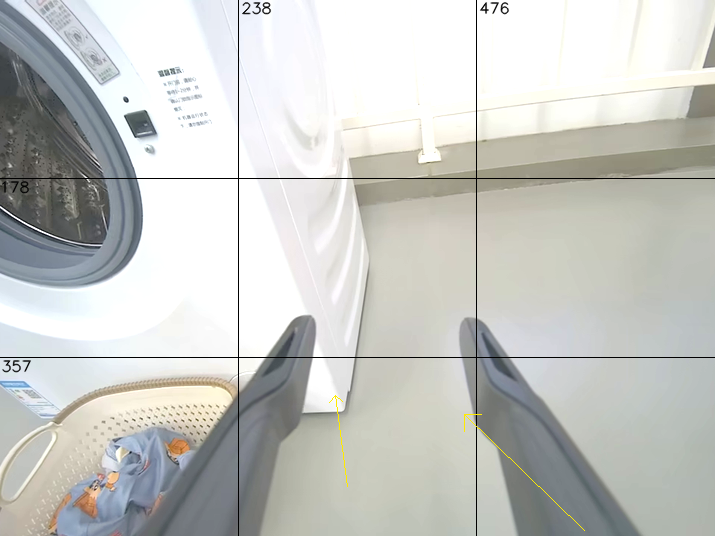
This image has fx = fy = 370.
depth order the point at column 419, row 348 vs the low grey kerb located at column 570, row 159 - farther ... The low grey kerb located at column 570, row 159
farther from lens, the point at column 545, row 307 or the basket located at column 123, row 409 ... The point at column 545, row 307
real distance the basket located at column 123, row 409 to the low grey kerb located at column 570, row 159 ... 115 centimetres
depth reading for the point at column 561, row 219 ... 89 centimetres
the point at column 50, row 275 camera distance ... 47 centimetres
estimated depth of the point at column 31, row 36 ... 31 centimetres
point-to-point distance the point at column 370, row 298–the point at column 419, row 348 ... 18 centimetres
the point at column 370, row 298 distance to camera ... 79 centimetres
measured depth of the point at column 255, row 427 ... 7 centimetres
